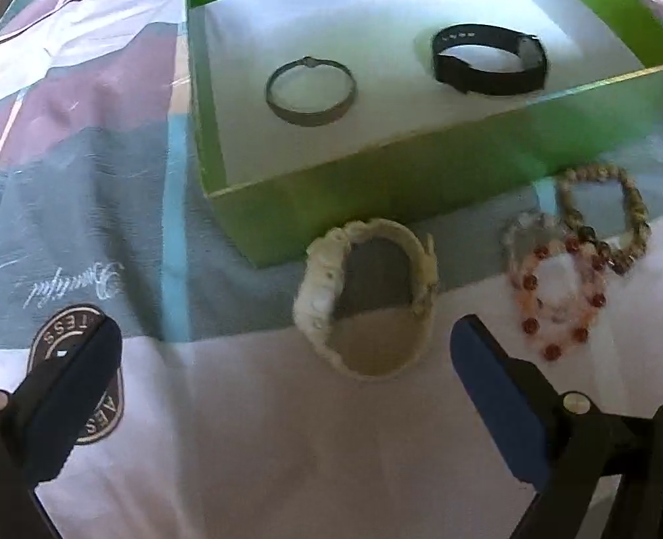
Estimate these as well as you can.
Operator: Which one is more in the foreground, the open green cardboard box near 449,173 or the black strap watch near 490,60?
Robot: the open green cardboard box
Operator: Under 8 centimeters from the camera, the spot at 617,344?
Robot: no
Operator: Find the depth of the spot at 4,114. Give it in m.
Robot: 0.28 meters
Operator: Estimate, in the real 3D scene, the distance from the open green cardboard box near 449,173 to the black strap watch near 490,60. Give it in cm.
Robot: 14 centimeters
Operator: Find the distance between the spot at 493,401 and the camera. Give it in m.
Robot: 0.09 meters
